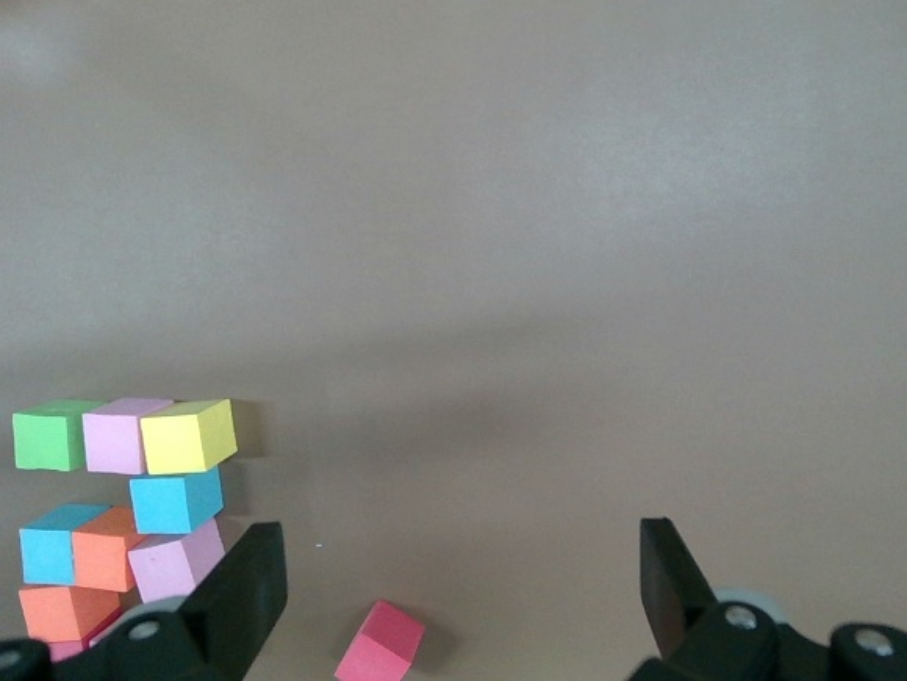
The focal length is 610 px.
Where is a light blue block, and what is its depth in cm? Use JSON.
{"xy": [47, 539], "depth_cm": 62.8}
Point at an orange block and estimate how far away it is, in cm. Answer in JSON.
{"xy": [102, 544], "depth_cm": 62.5}
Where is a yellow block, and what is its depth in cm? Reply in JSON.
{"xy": [190, 437], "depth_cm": 59.7}
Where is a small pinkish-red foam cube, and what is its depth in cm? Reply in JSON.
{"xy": [380, 653], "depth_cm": 60.5}
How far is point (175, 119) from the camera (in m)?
0.622
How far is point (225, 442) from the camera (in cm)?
64.1
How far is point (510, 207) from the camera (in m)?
0.594
